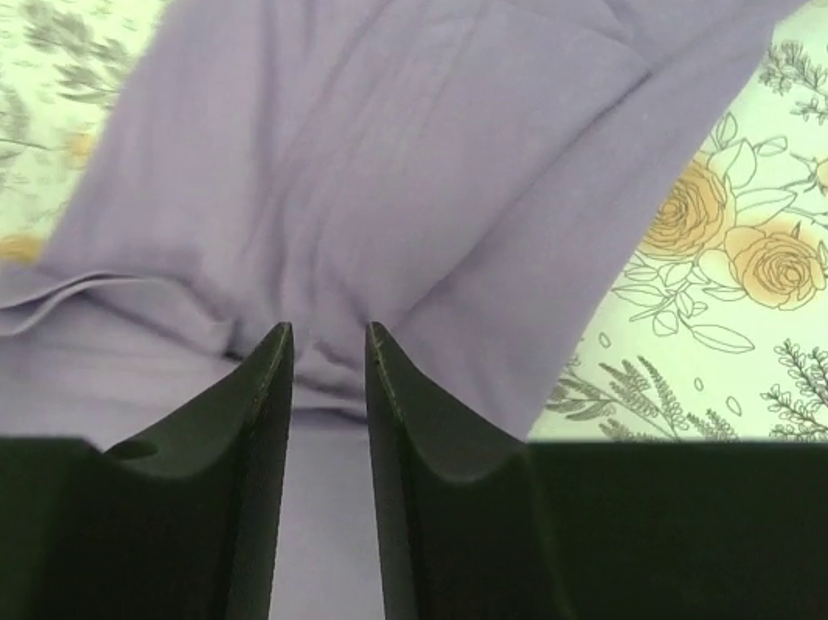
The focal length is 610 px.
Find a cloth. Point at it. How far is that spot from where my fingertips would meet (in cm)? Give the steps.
Where the fingertips would meet: at (327, 335), depth: about 14.9 cm
Cloth: at (400, 165), depth: about 24.9 cm
Ahead = object depth - fingertip depth = 24.9 - 14.9 = 10.0 cm
Right of the fingertips: about 2.9 cm
Down from the fingertips: about -5.6 cm
Straight-line distance = sqrt(ahead^2 + right^2 + down^2) = sqrt(10.0^2 + 2.9^2 + (-5.6)^2) = 11.8 cm
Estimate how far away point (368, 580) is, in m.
0.239
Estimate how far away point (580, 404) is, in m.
0.226
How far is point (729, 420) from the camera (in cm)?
21.4
